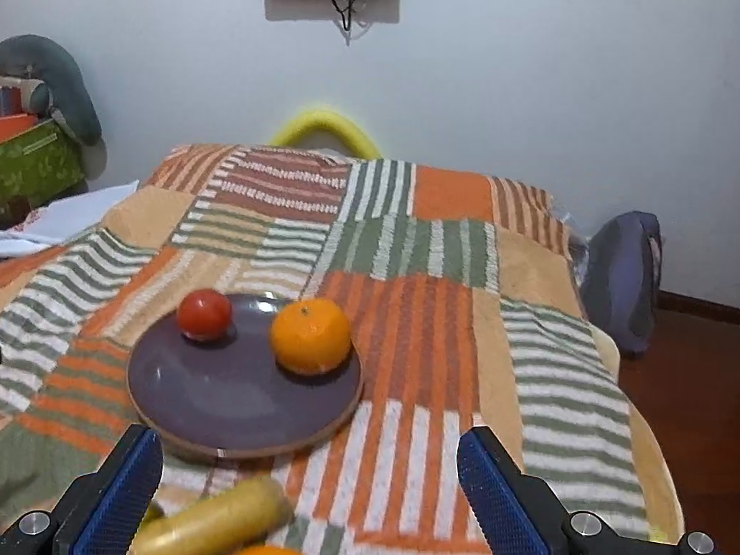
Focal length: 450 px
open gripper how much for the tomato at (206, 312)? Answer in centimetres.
5.0 centimetres

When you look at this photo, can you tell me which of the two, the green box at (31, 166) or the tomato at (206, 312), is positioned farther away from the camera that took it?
the green box

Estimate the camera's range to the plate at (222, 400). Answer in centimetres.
35.0 centimetres

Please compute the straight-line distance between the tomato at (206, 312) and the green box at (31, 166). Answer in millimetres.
1427 millimetres

